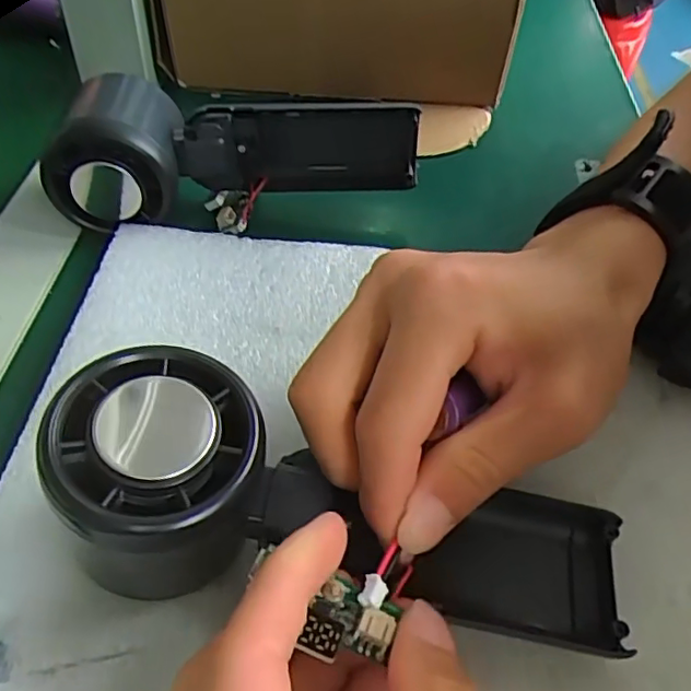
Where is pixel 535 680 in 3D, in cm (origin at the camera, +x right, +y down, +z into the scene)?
(5.3, 9.4, 18.1)

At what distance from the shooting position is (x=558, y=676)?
182 millimetres

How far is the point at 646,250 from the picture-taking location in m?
0.223

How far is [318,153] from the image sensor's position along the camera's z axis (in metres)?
0.303

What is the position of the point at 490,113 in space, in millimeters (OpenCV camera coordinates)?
(88, -140, 388)

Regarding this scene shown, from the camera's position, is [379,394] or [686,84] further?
[686,84]

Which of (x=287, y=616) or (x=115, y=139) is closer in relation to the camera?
(x=287, y=616)

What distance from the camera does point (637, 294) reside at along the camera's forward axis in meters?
0.213

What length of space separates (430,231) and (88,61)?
213 mm

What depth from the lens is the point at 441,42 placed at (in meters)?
0.386

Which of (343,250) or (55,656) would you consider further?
(343,250)

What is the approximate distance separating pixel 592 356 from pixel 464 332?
0.039m

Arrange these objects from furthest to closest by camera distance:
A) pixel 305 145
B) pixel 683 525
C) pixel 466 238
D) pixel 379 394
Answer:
pixel 466 238
pixel 305 145
pixel 683 525
pixel 379 394

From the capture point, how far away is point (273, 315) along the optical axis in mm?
263

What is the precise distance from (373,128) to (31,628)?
0.759ft

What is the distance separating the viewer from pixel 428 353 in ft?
0.538

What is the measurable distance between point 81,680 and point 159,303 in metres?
0.140

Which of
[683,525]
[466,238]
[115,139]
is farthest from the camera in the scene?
[466,238]

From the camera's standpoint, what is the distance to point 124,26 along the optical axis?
34.8 cm

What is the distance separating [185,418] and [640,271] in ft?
0.513

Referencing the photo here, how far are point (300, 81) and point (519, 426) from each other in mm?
291

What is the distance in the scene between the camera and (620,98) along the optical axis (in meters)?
0.450

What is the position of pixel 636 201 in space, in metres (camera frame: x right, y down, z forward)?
(0.105, -0.052, 0.231)
